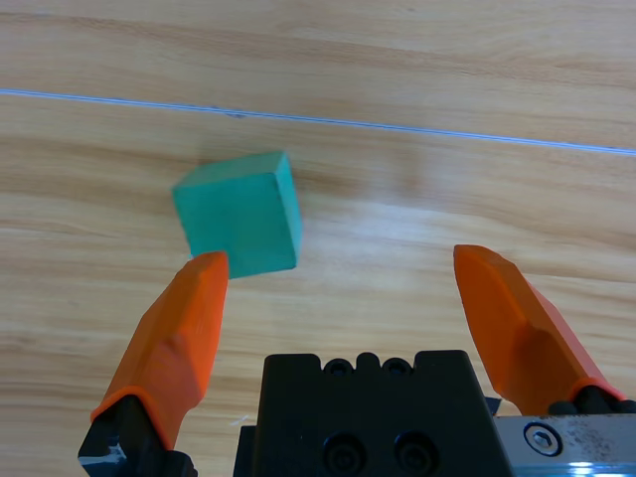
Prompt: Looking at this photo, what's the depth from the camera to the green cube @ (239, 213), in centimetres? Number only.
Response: 14.7

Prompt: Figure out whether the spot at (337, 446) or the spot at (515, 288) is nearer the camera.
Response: spot at (337, 446)

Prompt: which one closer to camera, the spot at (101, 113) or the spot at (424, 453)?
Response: spot at (424, 453)

